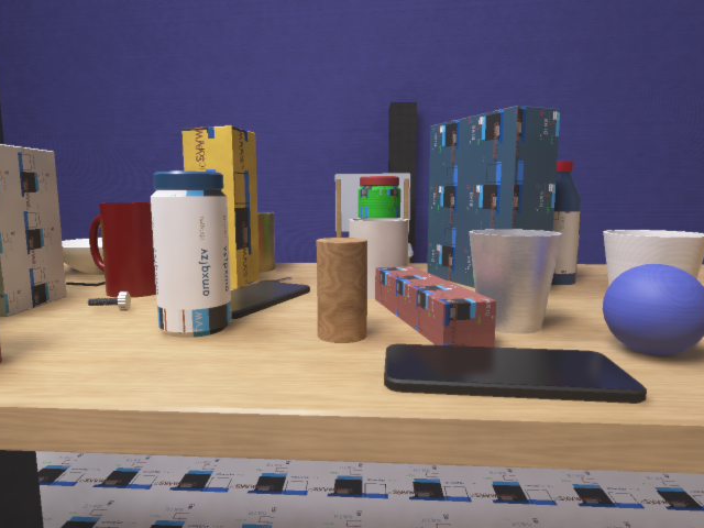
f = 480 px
point (531, 377) range from camera (metres):
0.292
Euclidean the ball at (657, 309)–the mug at (125, 248) (metres):
0.513
the ball at (657, 309) range from camera (metres):
0.330
depth reading for the mug at (125, 248) (metres):
0.540
point (472, 193) → the cylinder at (342, 289) length (metres):
0.295
more distant: the cylinder at (342, 289) or point (120, 501):
point (120, 501)
range to point (597, 373) (metres):
0.300
point (516, 275) z-depth (metres):
0.398
